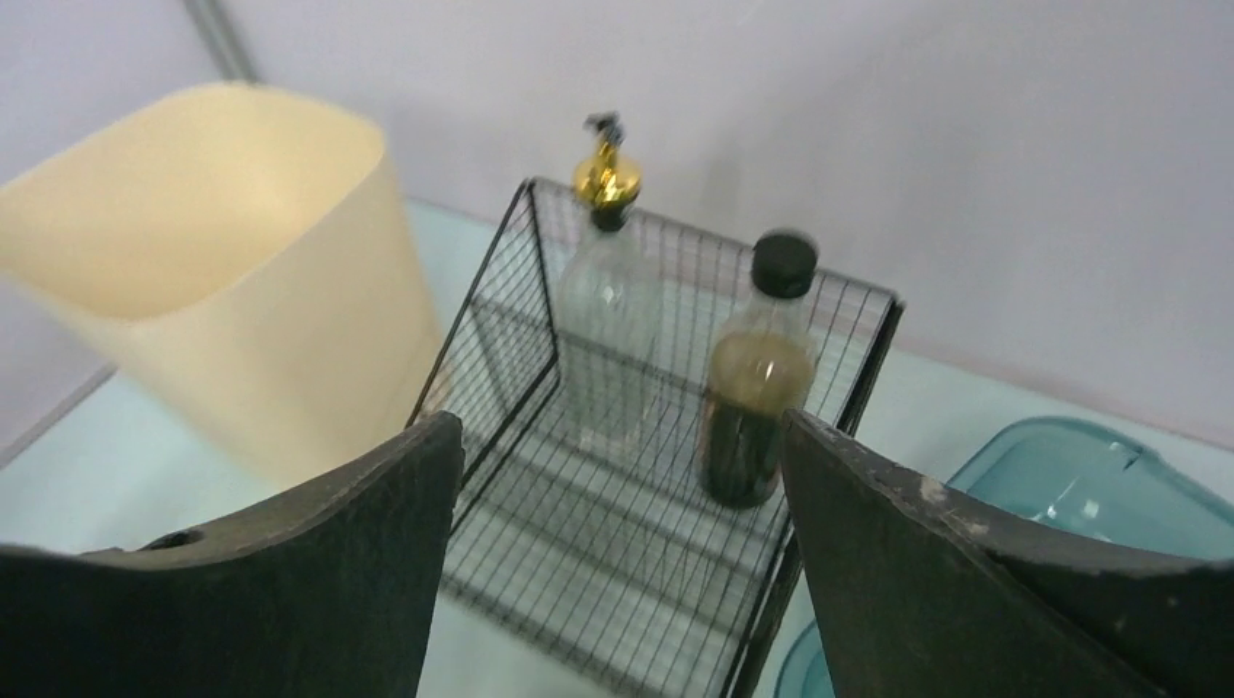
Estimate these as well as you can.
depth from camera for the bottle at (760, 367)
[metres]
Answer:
The bottle at (760, 367) sits about 0.362m away.
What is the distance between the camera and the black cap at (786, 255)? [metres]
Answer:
Around 0.301m.
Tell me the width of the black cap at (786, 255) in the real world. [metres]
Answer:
About 0.029m.
